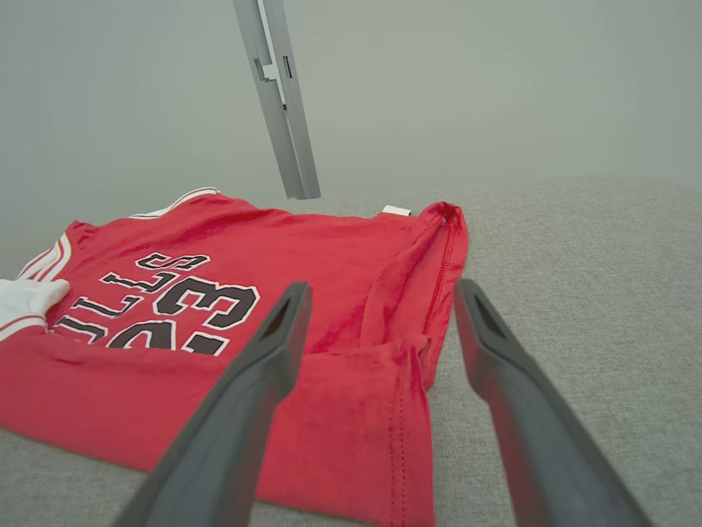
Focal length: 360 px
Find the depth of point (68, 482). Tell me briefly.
Point (68, 482) sits 18.6 centimetres from the camera.
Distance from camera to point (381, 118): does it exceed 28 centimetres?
yes
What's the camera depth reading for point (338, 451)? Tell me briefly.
Point (338, 451) lies at roughly 15.9 centimetres from the camera.
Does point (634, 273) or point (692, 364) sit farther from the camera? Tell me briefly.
Between point (634, 273) and point (692, 364), the greater distance from the camera belongs to point (634, 273).
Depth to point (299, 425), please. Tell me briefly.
Point (299, 425) lies at roughly 17.2 centimetres from the camera.
